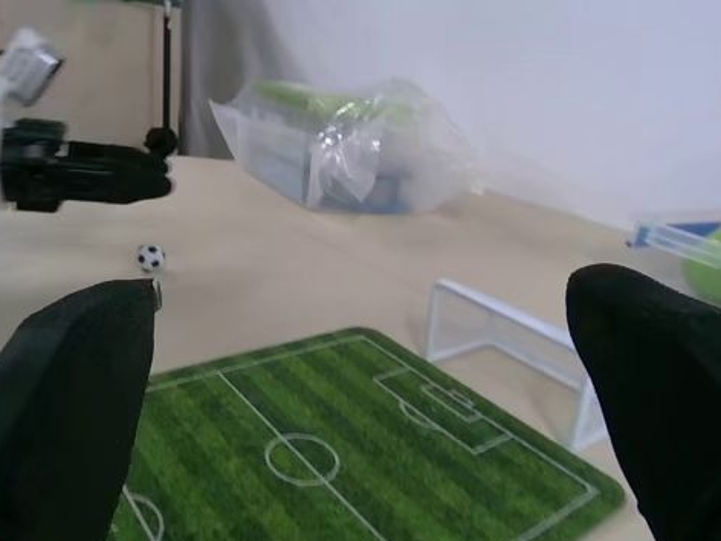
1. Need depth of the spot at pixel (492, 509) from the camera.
Looks like 25.6 cm.
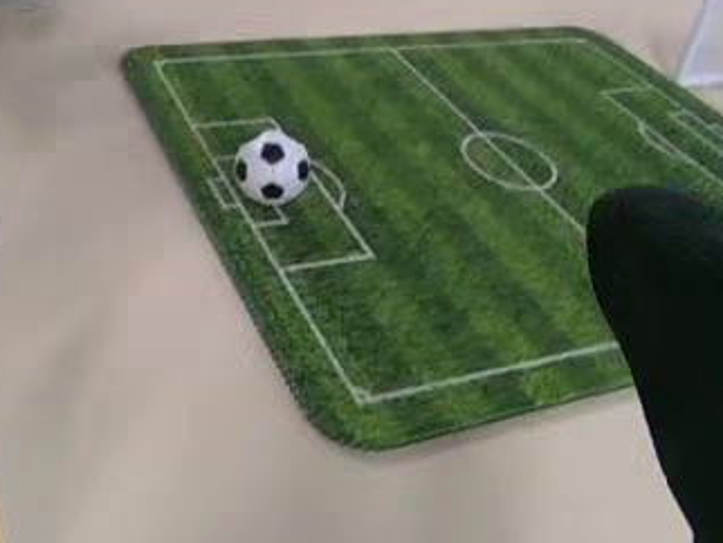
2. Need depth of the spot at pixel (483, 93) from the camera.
Looks like 35.7 cm.
